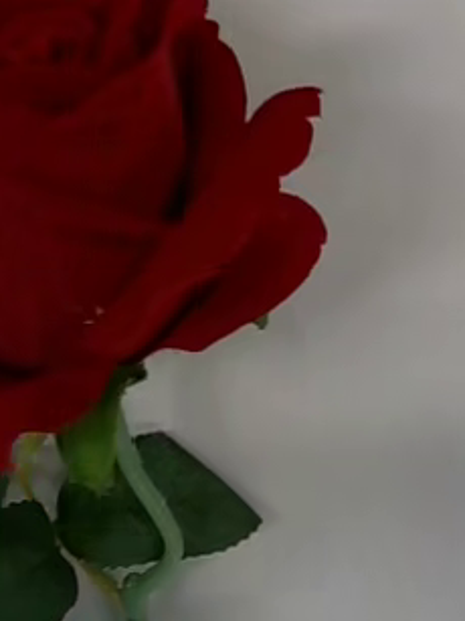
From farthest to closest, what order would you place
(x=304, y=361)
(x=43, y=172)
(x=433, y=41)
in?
(x=304, y=361) > (x=433, y=41) > (x=43, y=172)

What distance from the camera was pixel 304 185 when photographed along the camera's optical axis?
0.162 m

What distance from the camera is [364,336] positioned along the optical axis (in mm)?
175

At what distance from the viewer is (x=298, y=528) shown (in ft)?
0.647

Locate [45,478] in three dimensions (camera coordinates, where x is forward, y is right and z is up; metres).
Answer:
(0.194, -0.046, -0.041)

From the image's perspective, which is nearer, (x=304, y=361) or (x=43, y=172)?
(x=43, y=172)

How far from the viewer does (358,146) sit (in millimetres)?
158

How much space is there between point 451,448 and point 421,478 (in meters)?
0.010

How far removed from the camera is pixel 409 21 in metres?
0.148

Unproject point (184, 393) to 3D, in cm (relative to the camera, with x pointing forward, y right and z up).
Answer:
(18.5, -1.1, -1.9)

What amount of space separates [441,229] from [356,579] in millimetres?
91

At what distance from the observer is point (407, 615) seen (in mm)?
205

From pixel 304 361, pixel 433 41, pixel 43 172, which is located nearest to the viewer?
pixel 43 172

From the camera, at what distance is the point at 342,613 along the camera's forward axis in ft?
0.677

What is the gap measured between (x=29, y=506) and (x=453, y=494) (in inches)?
3.81

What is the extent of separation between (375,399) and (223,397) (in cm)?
3.4

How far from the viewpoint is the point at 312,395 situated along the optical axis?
18.2 cm

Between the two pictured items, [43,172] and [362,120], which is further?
[362,120]

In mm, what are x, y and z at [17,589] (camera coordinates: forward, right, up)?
(169, -46, -60)

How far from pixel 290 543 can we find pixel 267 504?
12mm

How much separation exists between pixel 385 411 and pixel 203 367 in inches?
1.63

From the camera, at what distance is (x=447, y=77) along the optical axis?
151mm
